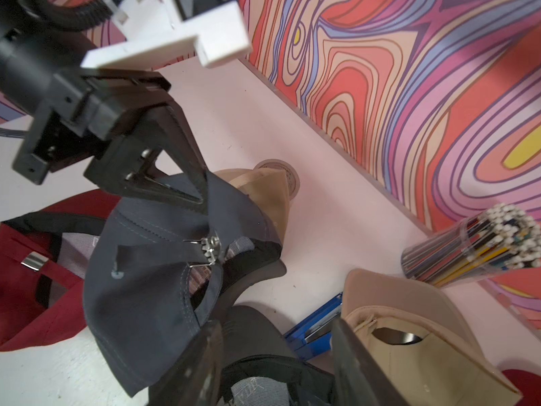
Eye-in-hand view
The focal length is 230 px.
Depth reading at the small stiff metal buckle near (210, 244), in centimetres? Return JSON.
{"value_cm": 17.0}
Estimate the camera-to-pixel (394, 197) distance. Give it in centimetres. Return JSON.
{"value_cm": 53.0}
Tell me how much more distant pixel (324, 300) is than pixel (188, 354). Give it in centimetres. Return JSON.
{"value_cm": 32.5}
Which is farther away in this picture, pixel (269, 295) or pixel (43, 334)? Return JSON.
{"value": "pixel (269, 295)"}
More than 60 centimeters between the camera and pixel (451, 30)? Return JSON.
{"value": false}
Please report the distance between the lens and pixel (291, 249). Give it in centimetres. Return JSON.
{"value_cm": 43.3}
